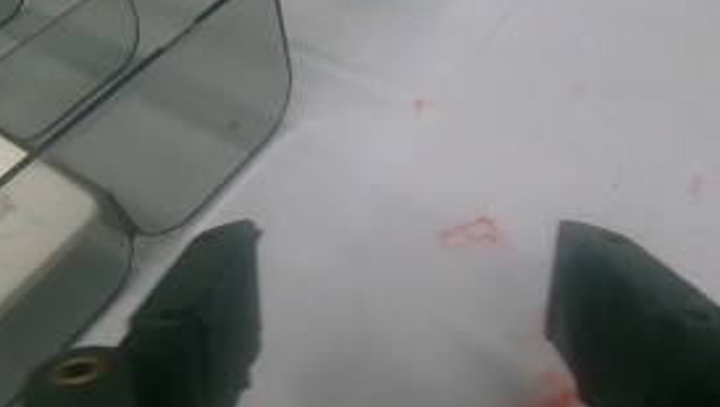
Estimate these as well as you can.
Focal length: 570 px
- Which object, the point at (592, 98) or the point at (466, 11), has more distance to the camera?
= point at (466, 11)
- Find the depth of the point at (421, 1). I need it in mm. Number only.
= 193
- Depth to the point at (106, 219), please. I need it in mm. Number only.
= 122
- How far into the scene is the point at (534, 374), counting from the camera? I need it in mm. Number only.
= 113
- I want to know how far the point at (579, 122) is from the camera. I need it in mm. Number only.
= 155
- Quick one: depth of the point at (663, 313)? I need it in mm. Number only.
= 69
